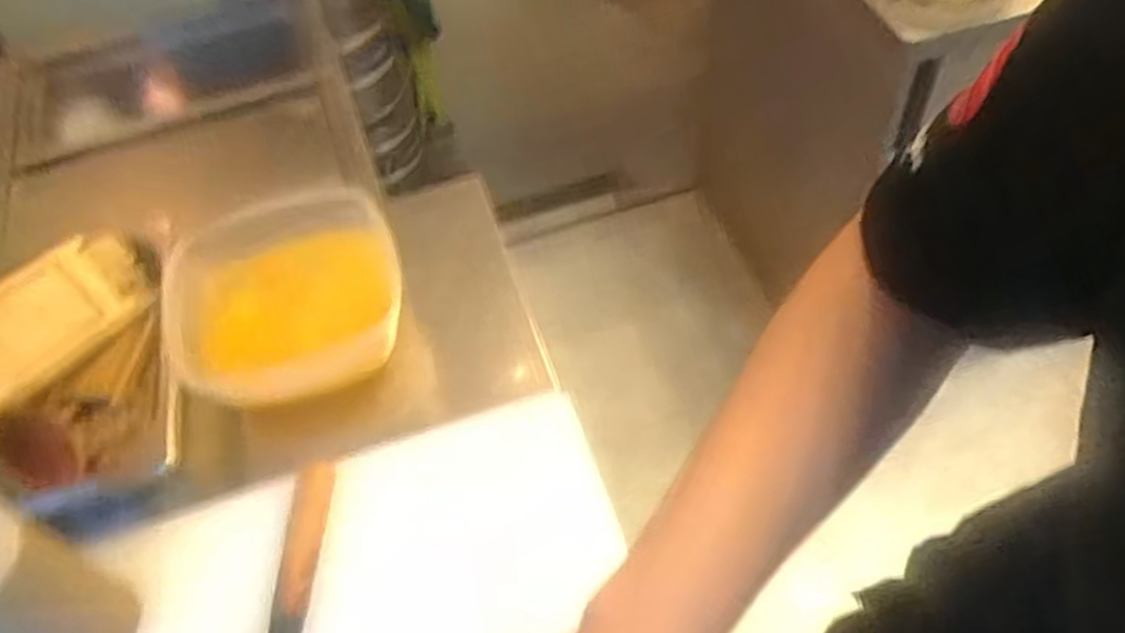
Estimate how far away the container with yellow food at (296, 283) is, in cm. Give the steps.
Endpoints: (161, 297), (402, 297)
True size ≈ 20.0 cm
Size in the image = 402 - 161 = 241 px
Focal length ≈ 820 px
Distance from the camera = focal length × true size / size in the image = 820 × 20.0 / 241 = 68.0 cm
